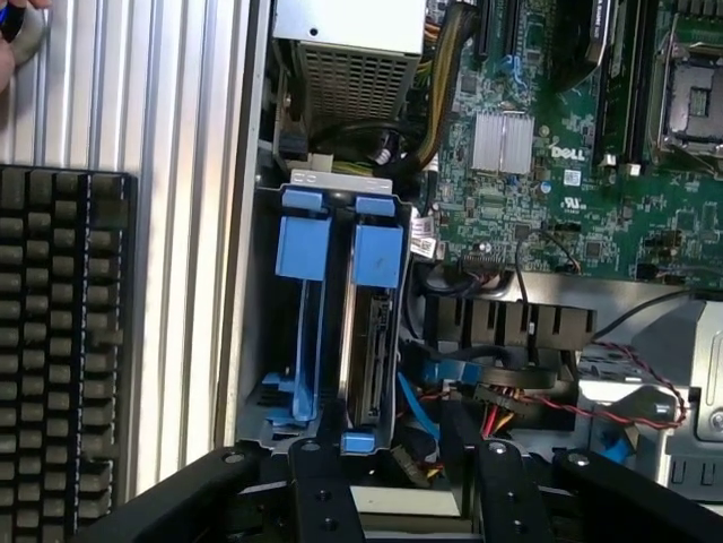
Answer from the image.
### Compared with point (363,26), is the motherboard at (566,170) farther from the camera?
yes

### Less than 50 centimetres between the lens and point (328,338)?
yes

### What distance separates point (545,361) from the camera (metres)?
Roughly 0.266 metres from the viewpoint.

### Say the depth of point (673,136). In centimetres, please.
It's 34.3 centimetres away.

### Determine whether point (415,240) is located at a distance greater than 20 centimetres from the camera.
yes

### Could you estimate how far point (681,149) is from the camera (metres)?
Close to 0.324 metres.

